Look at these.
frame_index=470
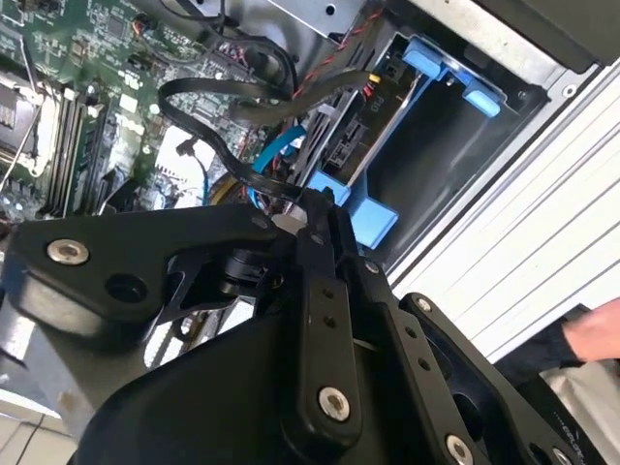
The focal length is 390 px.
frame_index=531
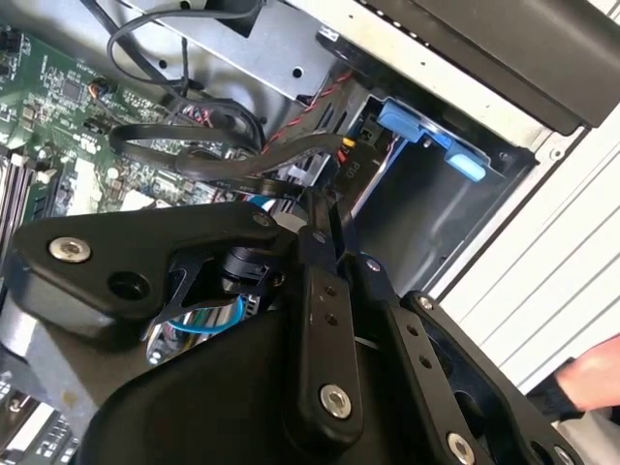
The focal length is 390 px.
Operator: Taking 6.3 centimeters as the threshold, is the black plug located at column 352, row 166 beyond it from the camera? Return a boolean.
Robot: true
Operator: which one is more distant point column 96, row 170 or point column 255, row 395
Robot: point column 96, row 170
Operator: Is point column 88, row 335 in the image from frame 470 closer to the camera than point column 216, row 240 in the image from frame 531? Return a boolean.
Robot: true
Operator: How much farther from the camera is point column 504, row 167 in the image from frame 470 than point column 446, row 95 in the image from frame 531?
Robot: 4.2 centimeters
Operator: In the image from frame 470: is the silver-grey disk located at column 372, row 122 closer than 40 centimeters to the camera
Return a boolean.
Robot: true
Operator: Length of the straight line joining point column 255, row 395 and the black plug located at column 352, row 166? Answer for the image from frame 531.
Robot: 10.7 centimeters
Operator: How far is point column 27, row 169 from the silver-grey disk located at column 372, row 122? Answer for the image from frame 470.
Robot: 35.6 centimeters
